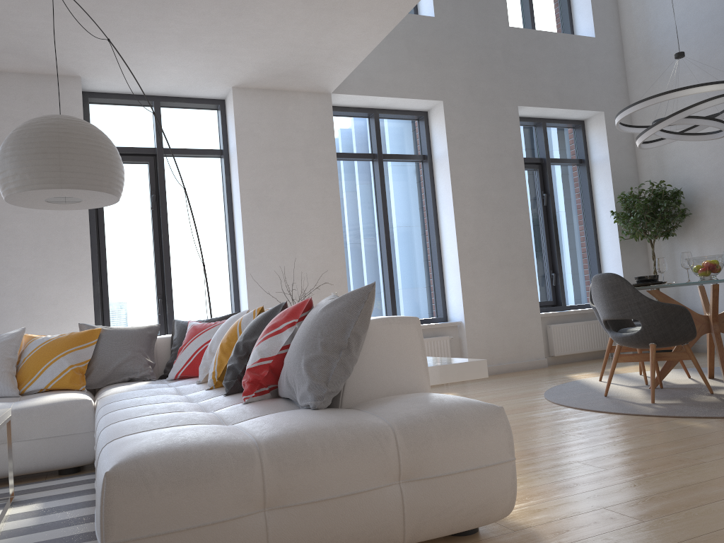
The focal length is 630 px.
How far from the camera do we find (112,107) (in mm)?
5916

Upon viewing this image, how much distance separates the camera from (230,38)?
16.2 ft

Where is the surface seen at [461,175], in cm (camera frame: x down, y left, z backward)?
(-104, -108, -682)

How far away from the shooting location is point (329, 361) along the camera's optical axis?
2.18 m

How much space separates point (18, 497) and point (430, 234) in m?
4.99

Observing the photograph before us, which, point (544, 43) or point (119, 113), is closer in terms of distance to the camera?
point (119, 113)

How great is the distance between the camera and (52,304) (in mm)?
5130

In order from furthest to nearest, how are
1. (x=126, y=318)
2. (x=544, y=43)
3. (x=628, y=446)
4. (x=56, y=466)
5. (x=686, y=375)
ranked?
(x=544, y=43)
(x=126, y=318)
(x=686, y=375)
(x=56, y=466)
(x=628, y=446)

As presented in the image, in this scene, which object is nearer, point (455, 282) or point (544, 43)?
point (455, 282)

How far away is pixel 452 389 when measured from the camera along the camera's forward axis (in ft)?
19.1

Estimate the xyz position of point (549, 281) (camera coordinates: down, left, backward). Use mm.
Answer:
(117, -2297, -7703)

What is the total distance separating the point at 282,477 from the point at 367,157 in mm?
5439

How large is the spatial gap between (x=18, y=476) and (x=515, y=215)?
5.38 meters

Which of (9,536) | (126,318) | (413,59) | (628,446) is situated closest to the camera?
(9,536)

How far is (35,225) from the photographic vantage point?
5.14 meters

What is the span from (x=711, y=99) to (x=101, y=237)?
5.07 m

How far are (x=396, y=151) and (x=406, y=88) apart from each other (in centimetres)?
73

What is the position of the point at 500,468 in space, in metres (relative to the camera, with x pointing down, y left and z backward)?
(0.63, -0.44, -1.99)

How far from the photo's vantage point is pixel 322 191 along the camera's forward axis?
20.2 ft

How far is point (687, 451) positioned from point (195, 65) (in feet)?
15.2

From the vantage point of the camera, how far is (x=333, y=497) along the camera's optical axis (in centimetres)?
177

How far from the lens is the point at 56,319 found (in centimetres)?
513

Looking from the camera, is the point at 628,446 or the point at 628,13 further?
the point at 628,13
